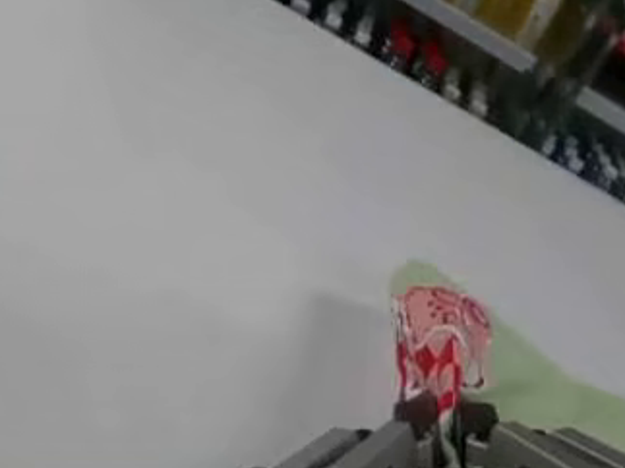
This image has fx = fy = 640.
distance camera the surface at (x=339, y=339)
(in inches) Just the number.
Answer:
10.4
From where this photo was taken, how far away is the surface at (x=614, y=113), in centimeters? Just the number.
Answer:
130.1
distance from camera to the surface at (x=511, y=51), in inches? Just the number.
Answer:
50.7
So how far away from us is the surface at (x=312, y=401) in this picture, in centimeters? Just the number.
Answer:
23.3
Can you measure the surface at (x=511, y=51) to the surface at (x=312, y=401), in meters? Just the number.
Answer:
1.214
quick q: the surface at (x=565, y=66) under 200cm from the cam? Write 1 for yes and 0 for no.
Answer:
1
